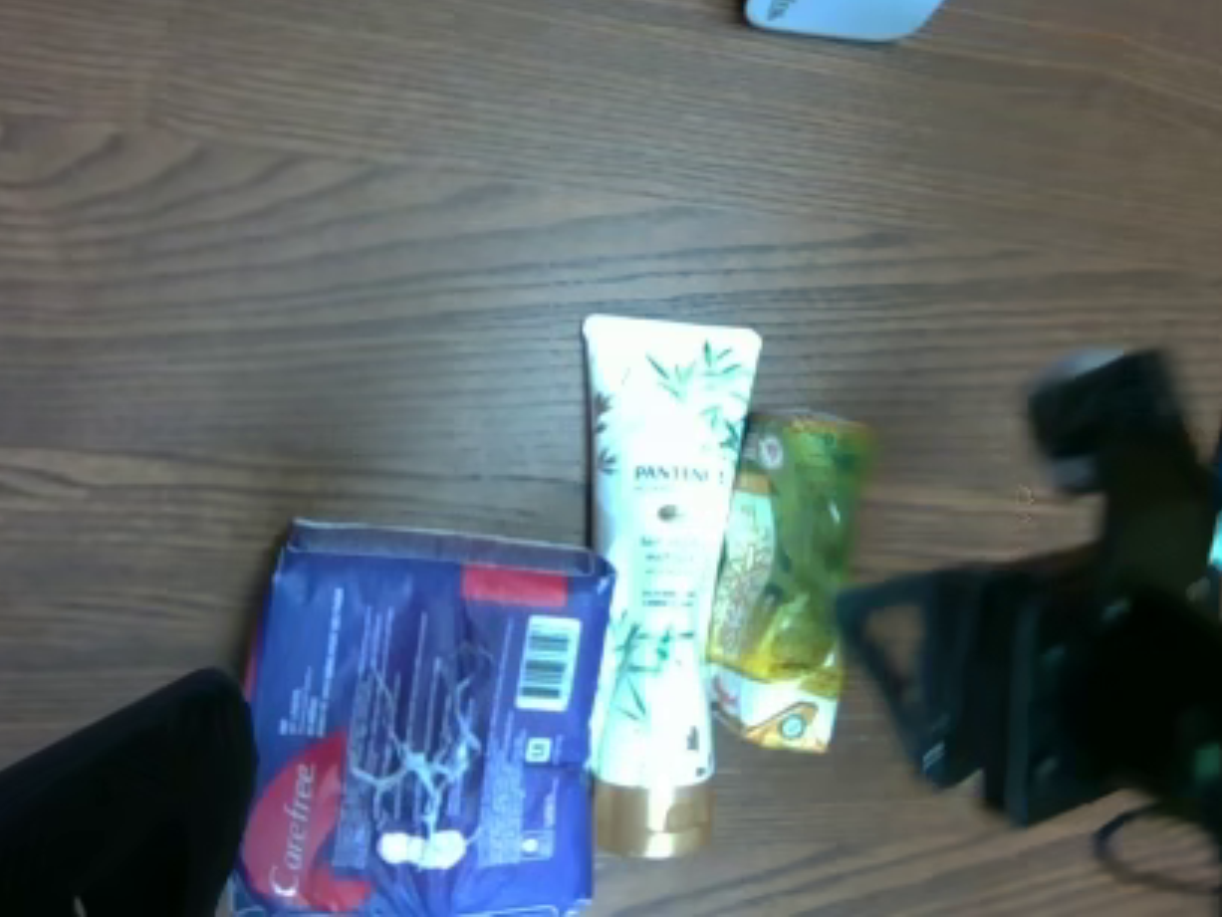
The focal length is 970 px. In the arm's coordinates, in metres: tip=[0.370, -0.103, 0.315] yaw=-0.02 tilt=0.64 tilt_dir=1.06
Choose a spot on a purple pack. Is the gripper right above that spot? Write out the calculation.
Purple pack: at (425, 661)
Going straight down, the gripper lands at: (489, 544)
Offset right in the image ≈ -0.022 m
Offset up in the image ≈ -0.038 m
Image right, in the arm's axes = (cos(yaw), sin(yaw)) = (cos(-0.02), sin(-0.02)) = (1.000, -0.020)
Image up, in the arm's axes = (-sin(yaw), cos(yaw)) = (0.020, 1.000)
Move = offset right × image right + offset up × image up = -0.022 × (1.000, -0.020) + (-0.038) × (0.020, 1.000) = (-0.023, -0.038) m
Target = tip + move = (0.370, -0.103) + (-0.023, -0.038) = (0.347, -0.141) m
Length of the move = √((-0.023)² + (-0.038)²) = 0.044 m
Lined up (within 0.02 m)? 0.044 ≥ 0.02, so no
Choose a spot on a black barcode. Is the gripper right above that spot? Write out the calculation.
Black barcode: at (545, 682)
Going straight down, the gripper lands at: (489, 544)
Offset right in the image ≈ 0.019 m
Offset up in the image ≈ -0.049 m
Image right, in the arm's axes = (cos(yaw), sin(yaw)) = (cos(-0.02), sin(-0.02)) = (1.000, -0.020)
Image up, in the arm's axes = (-sin(yaw), cos(yaw)) = (0.020, 1.000)
Move = offset right × image right + offset up × image up = 0.019 × (1.000, -0.020) + (-0.049) × (0.020, 1.000) = (0.018, -0.049) m
Target = tip + move = (0.370, -0.103) + (0.018, -0.049) = (0.388, -0.152) m
Length of the move = √(0.018² + (-0.049)²) = 0.052 m
Lined up (within 0.02 m)? 0.052 ≥ 0.02, so no
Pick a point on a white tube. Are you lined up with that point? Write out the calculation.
White tube: at (670, 368)
Going straight down, the gripper lands at: (489, 544)
Offset right in the image ≈ 0.074 m
Offset up in the image ≈ 0.071 m
Image right, in the arm's axes = (cos(yaw), sin(yaw)) = (cos(-0.02), sin(-0.02)) = (1.000, -0.020)
Image up, in the arm's axes = (-sin(yaw), cos(yaw)) = (0.020, 1.000)
Move = offset right × image right + offset up × image up = 0.074 × (1.000, -0.020) + 0.071 × (0.020, 1.000) = (0.075, 0.070) m
Target = tip + move = (0.370, -0.103) + (0.075, 0.070) = (0.445, -0.033) m
Length of the move = √(0.075² + 0.070²) = 0.103 m
Lined up (within 0.02 m)? 0.103 ≥ 0.02, so no
